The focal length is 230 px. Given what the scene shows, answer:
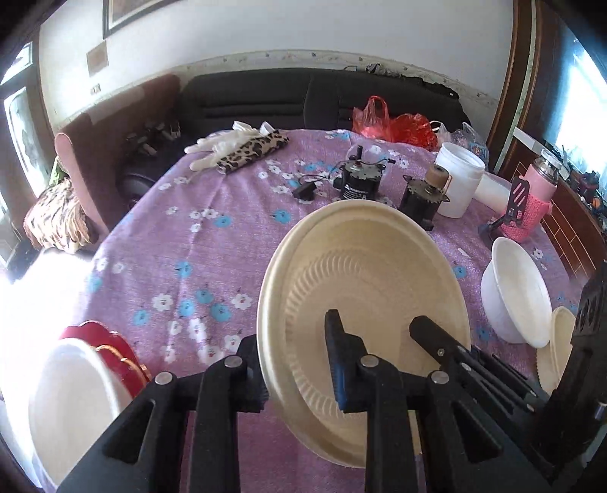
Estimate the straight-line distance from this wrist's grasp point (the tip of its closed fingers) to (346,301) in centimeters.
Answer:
2.8

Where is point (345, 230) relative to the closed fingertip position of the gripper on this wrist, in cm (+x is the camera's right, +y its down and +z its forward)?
(2.4, -4.9, 0.0)

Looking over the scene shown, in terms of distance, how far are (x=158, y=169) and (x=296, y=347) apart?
1.231 metres

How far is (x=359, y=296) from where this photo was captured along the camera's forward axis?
14.1cm

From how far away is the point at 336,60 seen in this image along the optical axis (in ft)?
3.524

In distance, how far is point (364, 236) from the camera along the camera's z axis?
13.8 cm

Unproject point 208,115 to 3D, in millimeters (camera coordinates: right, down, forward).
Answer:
(-589, -864, 1168)

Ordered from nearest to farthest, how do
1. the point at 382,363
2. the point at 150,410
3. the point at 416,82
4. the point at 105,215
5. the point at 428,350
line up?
the point at 150,410
the point at 382,363
the point at 428,350
the point at 105,215
the point at 416,82

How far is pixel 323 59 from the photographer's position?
108.0 centimetres

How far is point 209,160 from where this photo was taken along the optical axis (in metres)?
0.402

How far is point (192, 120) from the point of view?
1.164 meters

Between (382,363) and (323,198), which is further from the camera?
(323,198)

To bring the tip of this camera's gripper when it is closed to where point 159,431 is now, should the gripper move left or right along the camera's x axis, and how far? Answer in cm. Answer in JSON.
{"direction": "left", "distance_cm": 4.0}

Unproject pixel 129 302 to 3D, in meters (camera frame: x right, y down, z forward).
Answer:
(-0.208, 0.056, 0.217)

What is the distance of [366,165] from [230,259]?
0.237 m

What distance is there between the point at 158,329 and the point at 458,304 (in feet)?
0.895

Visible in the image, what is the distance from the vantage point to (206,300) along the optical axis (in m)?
0.231

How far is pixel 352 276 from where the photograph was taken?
0.461 feet

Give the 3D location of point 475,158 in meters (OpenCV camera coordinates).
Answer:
(0.289, -0.163, 0.286)

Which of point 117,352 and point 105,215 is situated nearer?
point 117,352

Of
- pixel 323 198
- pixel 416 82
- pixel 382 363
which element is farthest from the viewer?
pixel 416 82

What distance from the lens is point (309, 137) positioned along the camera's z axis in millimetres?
494

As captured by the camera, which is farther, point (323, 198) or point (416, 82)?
point (416, 82)

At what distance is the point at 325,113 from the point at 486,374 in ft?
4.353

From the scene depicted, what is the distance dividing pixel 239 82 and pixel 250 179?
1.179m

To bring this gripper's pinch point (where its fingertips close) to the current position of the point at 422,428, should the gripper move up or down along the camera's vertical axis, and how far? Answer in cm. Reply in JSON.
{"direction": "down", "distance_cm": 2.2}

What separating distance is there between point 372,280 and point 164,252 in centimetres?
25.7
